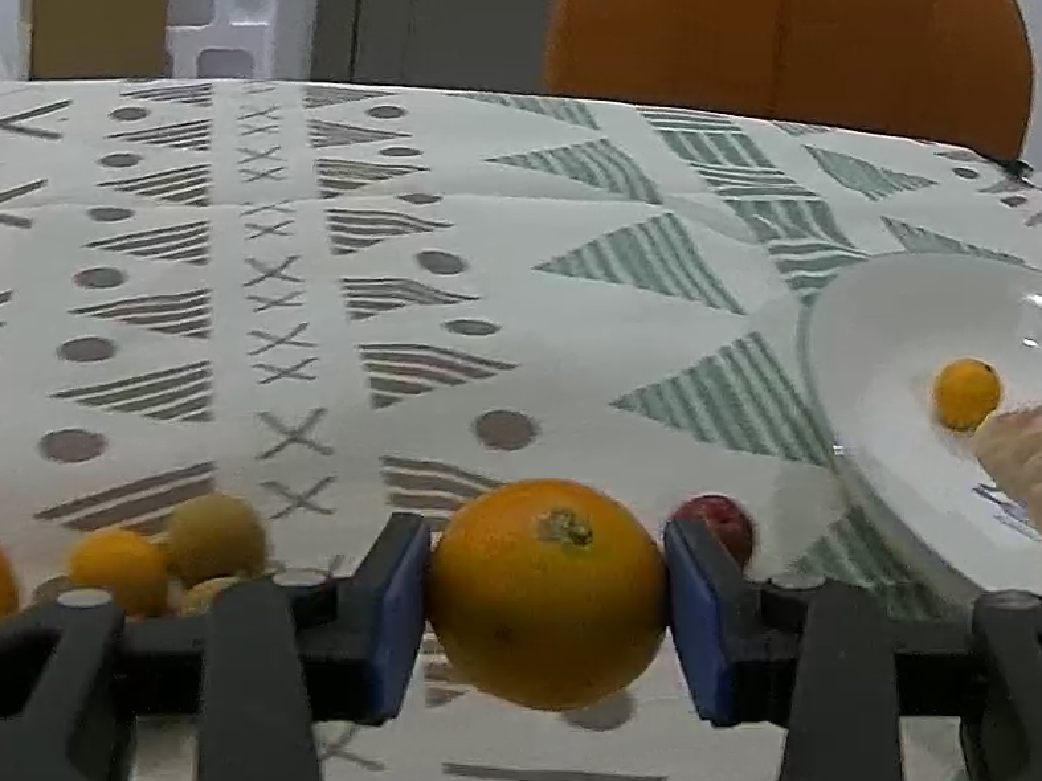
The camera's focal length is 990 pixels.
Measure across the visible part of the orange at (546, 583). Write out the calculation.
Real span ~ 3.3 cm
Endpoints: (546, 481), (546, 708)
Apparent span = 708 - 481 = 227 px
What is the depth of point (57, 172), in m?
0.379
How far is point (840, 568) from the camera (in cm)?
26.9
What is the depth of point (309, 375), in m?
0.289
